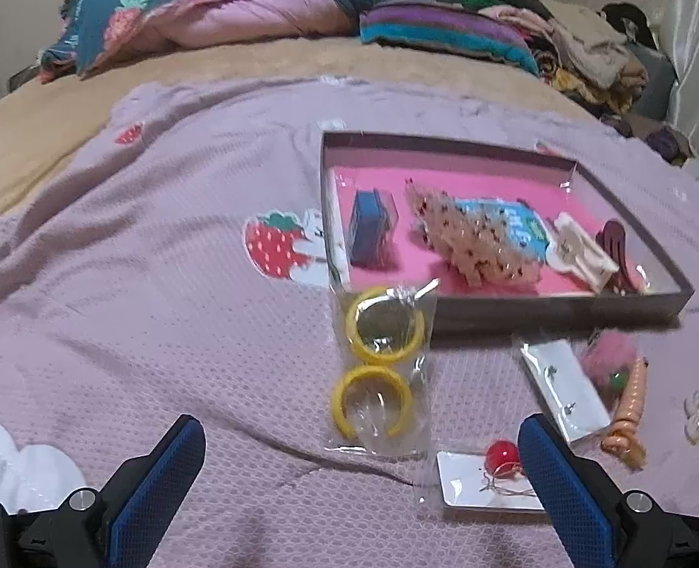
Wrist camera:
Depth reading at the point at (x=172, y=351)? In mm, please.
~203 millimeters.
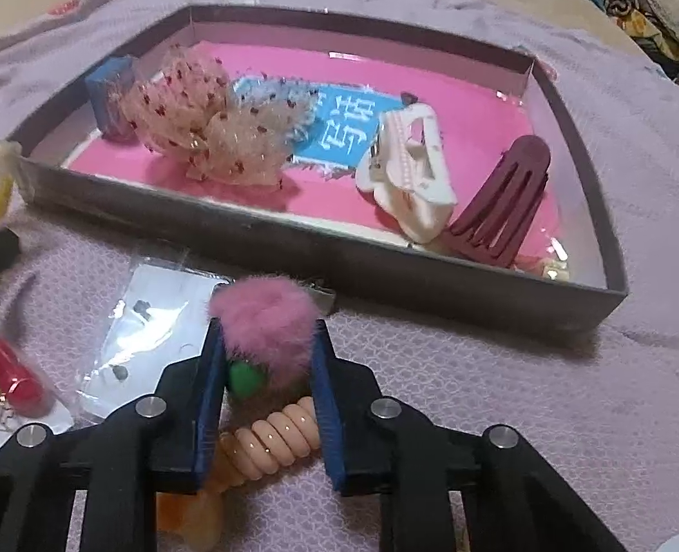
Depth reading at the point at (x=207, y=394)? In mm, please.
~87 millimeters.
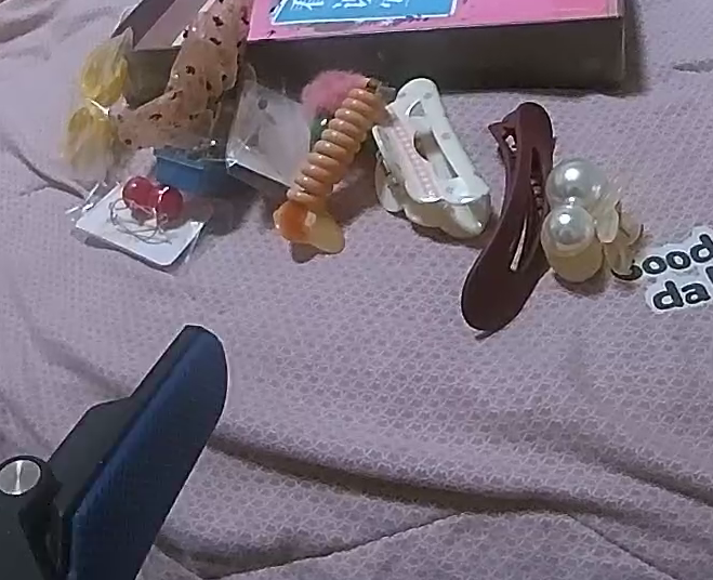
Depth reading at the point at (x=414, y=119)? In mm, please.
~289 millimeters.
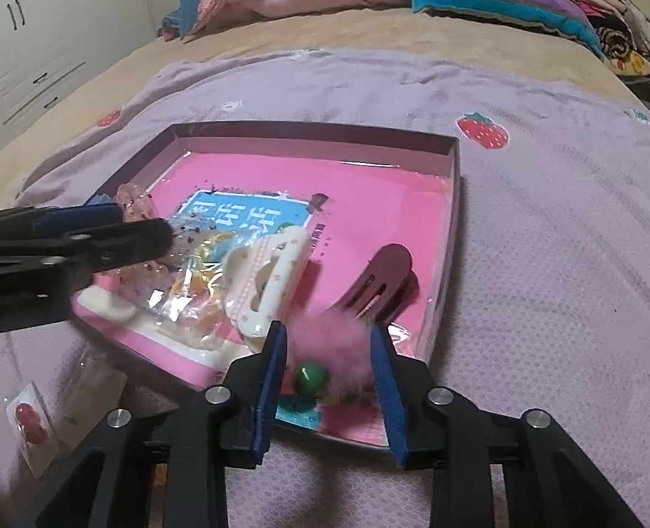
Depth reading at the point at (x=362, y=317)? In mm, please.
~180 millimeters.
